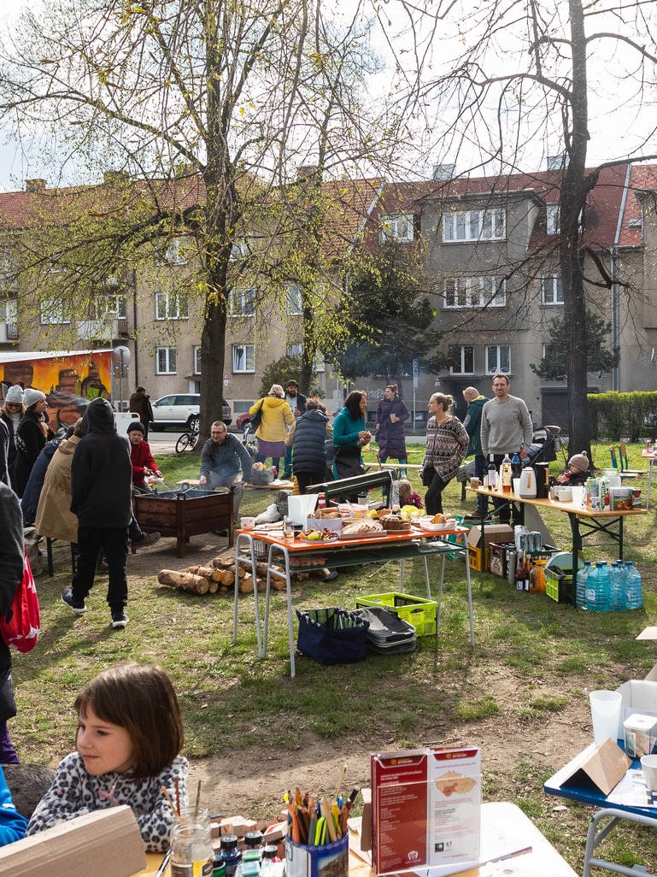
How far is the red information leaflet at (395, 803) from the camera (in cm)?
248.8
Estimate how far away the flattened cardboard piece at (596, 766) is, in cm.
324.4
